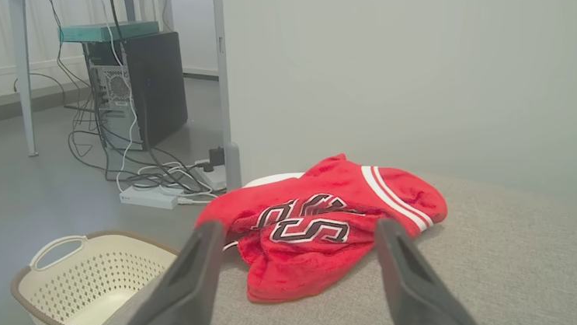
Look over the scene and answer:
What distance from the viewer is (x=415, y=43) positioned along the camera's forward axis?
0.77 m

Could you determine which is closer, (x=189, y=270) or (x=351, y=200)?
(x=189, y=270)

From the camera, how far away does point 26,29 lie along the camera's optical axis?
1.56m

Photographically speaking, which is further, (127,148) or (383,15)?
(127,148)

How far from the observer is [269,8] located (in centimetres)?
89.3

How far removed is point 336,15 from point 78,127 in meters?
1.80

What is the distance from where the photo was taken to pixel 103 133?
172.4 centimetres

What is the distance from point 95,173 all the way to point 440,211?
60.55 inches

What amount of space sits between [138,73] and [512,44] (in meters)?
1.35

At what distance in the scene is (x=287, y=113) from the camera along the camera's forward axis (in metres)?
0.96

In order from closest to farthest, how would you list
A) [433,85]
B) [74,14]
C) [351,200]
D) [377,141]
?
[351,200] < [433,85] < [377,141] < [74,14]

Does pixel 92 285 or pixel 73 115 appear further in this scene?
pixel 73 115

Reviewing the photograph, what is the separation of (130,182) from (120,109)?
345 millimetres

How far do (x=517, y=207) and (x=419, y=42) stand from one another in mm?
445

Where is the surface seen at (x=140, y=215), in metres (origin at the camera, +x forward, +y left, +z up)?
(1.261, 0.487, -0.176)

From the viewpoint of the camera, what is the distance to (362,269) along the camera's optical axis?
318 mm

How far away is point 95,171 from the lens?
1593 millimetres

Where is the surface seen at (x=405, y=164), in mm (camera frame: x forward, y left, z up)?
(836, -256, -4)

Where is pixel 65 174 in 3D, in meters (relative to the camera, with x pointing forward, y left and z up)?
(1.582, 0.909, -0.050)

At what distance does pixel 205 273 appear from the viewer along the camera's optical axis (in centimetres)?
8.3

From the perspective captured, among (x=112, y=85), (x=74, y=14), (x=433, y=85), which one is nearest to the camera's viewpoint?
(x=433, y=85)

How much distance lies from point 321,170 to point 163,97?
5.140 feet

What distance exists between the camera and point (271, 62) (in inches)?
36.81
